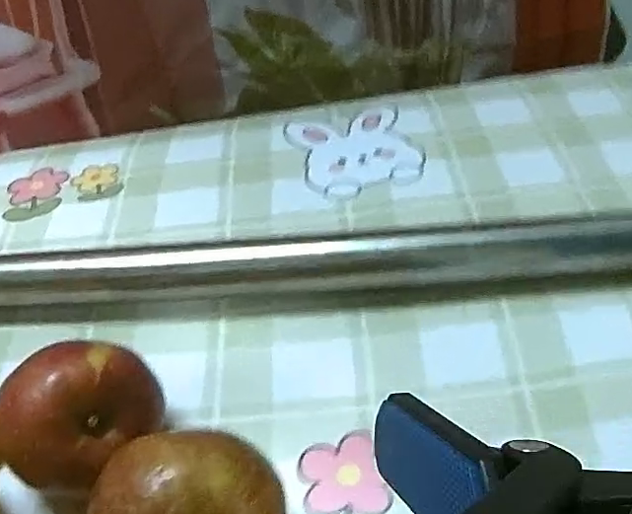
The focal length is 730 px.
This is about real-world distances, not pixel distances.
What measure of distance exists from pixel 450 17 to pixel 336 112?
0.24m

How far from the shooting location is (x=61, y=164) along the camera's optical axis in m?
0.46

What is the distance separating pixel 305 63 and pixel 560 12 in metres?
0.26

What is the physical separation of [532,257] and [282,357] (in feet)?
0.40

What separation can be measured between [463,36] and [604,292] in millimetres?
398

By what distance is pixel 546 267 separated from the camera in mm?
332

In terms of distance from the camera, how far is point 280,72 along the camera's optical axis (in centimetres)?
67.4

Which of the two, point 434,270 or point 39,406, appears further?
point 434,270

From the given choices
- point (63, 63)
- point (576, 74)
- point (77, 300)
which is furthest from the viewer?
point (63, 63)

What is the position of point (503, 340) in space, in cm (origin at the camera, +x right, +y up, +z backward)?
(8.4, -3.7, -32.1)

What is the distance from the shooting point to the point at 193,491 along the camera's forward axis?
8.63 inches

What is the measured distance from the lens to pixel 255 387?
1.035 ft

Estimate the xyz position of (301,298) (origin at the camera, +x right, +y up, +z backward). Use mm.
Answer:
(-7, -20, -351)

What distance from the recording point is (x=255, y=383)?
31.7cm

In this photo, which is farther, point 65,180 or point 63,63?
point 63,63

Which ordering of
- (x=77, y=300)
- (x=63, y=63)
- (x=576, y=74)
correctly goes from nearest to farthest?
(x=77, y=300) < (x=576, y=74) < (x=63, y=63)

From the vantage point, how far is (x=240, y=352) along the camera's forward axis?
0.33m

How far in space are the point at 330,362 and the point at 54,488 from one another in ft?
0.42

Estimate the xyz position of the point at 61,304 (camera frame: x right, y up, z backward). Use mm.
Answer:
(-126, -24, -353)

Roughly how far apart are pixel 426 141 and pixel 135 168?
0.591 ft

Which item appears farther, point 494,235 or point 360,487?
point 494,235

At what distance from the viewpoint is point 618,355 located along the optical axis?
30.7 cm

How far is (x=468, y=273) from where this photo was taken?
334mm
